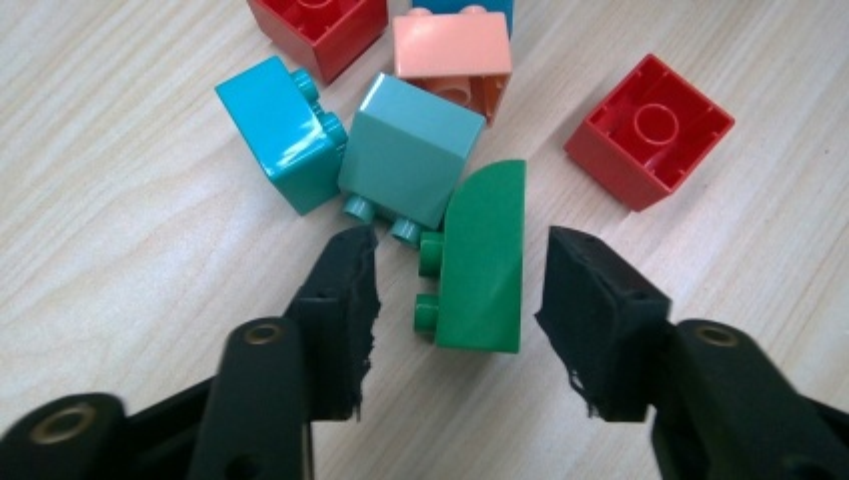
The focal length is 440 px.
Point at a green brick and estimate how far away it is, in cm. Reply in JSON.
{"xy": [483, 261], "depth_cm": 10.7}
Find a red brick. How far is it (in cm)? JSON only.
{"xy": [649, 129], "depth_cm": 12.9}
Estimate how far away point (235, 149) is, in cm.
14.4
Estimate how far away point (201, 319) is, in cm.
13.2
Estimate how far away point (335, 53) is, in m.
0.138
